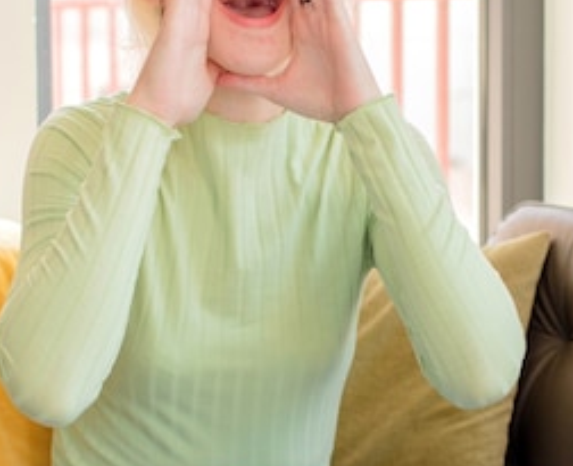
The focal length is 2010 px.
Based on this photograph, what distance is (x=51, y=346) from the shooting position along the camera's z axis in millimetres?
1816

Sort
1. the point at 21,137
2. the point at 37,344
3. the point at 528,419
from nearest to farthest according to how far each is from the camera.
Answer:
the point at 37,344 → the point at 528,419 → the point at 21,137

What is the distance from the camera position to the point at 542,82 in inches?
127

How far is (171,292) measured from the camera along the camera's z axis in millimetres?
1947

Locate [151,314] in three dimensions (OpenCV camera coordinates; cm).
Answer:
(-13, 8, 192)

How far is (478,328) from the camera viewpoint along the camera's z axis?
6.31ft

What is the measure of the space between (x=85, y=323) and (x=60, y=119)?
290mm

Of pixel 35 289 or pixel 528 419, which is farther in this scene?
pixel 528 419

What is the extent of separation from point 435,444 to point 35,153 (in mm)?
563

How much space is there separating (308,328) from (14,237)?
56 centimetres

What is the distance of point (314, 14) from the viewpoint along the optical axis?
1.97 metres

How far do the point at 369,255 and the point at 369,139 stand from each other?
165 millimetres

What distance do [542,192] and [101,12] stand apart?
2232 mm

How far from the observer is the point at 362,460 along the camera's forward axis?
7.38ft

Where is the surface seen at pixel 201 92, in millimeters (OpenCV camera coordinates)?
(-81, -134, 1925)

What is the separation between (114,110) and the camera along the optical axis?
190cm

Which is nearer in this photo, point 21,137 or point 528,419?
point 528,419

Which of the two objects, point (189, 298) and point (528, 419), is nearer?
point (189, 298)

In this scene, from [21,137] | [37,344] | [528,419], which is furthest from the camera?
[21,137]

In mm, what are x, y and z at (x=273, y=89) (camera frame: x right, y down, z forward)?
(-12, -140, 1973)

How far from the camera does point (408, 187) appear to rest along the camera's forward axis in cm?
191

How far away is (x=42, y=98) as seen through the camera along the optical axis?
302 cm

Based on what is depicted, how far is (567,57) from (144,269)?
1394 millimetres
